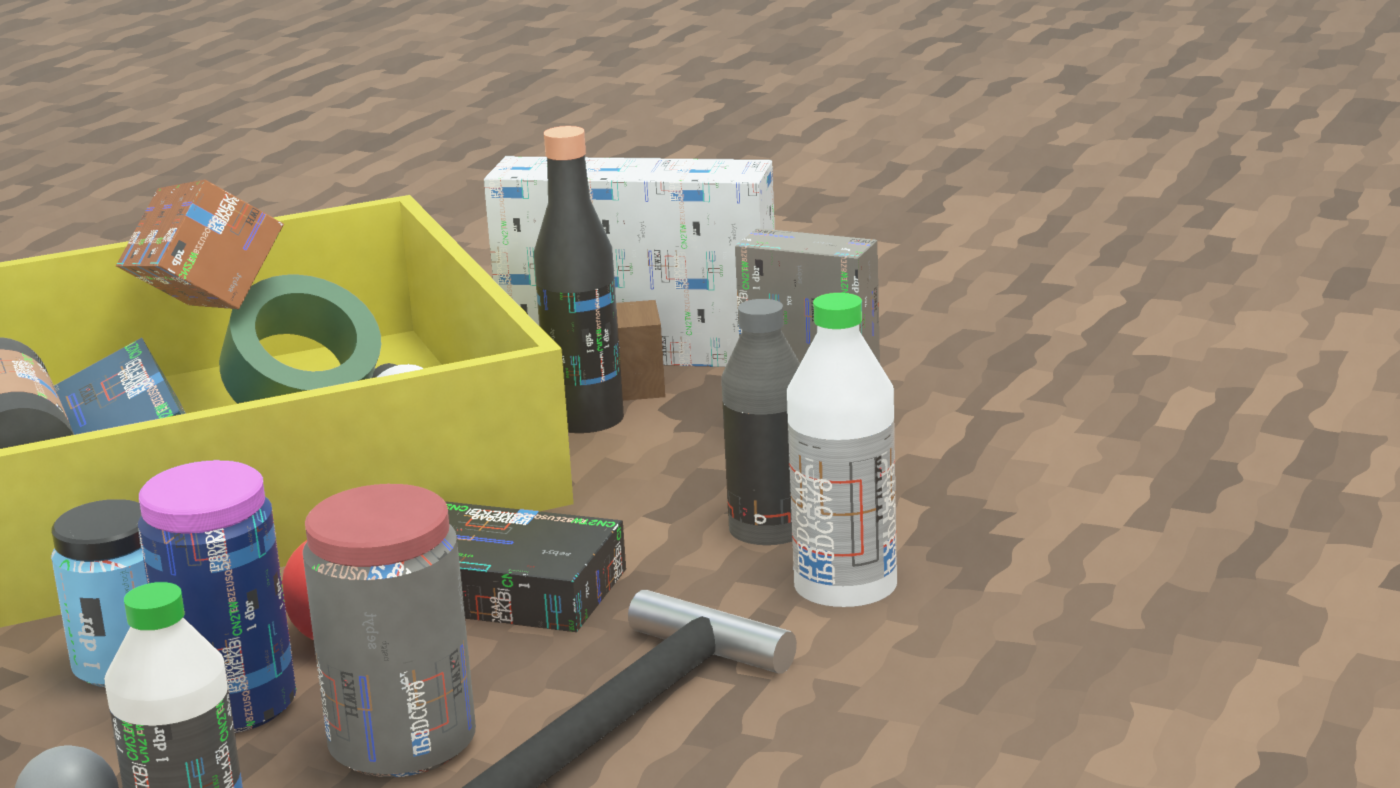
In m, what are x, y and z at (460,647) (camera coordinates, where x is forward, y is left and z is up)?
(1.319, 0.137, -0.145)

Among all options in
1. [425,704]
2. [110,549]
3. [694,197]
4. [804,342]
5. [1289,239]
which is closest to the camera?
[425,704]

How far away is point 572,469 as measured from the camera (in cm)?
170.4

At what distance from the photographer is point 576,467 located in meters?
1.707

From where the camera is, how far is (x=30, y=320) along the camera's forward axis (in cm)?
185.0

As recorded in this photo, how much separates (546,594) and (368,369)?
308 mm

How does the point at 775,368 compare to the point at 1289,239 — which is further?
the point at 1289,239

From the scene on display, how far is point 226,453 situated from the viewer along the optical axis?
1.535m

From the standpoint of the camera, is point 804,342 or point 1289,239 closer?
point 804,342

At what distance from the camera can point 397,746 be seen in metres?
1.309

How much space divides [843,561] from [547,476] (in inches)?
10.27

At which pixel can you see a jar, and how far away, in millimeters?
[224, 576], 1333 millimeters

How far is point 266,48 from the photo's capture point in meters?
2.949

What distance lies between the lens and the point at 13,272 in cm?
183.1

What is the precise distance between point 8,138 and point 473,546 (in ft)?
4.391

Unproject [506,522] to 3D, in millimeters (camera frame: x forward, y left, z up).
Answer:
(1539, 130, -86)

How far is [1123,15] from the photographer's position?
288.5 cm

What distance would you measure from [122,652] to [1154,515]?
2.365 feet
